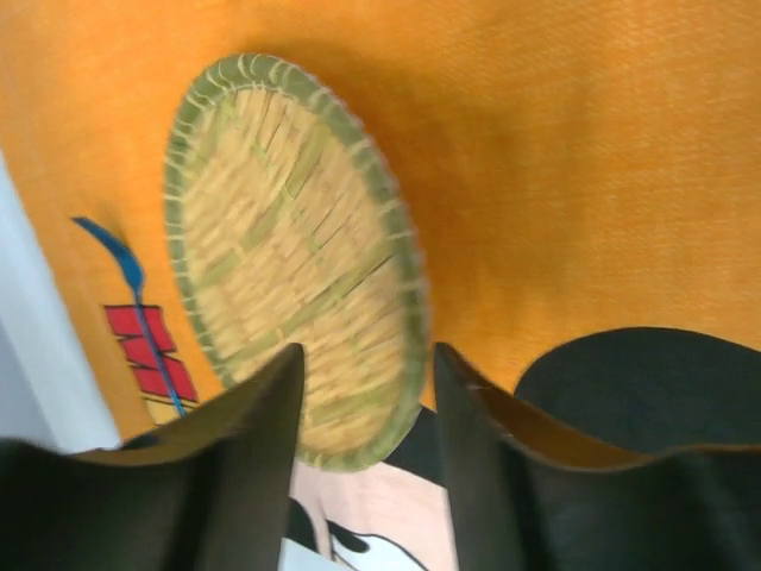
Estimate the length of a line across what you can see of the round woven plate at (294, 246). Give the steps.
True size: about 18.0 cm
Opposite edges: (228, 57), (365, 467)
Size in the image = sqrt((365 - 228)^2 + (467 - 57)^2) = 432 px
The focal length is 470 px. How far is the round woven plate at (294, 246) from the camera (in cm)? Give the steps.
Distance = focal length * true size / size in the image = 470 * 18.0 / 432 = 19.6 cm
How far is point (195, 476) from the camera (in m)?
0.06
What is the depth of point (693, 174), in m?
0.13
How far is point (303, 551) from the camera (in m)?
0.32
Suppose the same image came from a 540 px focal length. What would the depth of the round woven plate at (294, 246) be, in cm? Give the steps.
Distance = focal length * true size / size in the image = 540 * 18.0 / 432 = 22.5 cm
